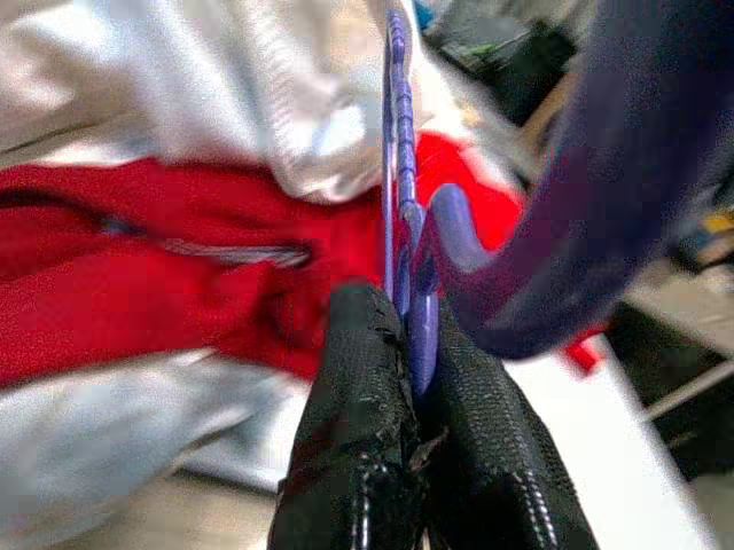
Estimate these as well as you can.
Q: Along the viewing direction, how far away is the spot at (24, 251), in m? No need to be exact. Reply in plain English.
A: The z-distance from the camera to the spot at (24, 251) is 0.17 metres.
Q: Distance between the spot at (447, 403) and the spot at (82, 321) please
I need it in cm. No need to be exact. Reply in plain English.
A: From the spot at (447, 403) to the spot at (82, 321) it is 14 centimetres.
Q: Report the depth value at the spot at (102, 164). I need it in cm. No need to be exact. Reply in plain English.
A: The spot at (102, 164) is at a depth of 20 centimetres.
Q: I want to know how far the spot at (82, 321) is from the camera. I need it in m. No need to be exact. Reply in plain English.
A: The depth of the spot at (82, 321) is 0.16 metres.
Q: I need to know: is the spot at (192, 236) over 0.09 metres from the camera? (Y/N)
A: Y.
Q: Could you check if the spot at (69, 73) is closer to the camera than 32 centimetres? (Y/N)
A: Y.
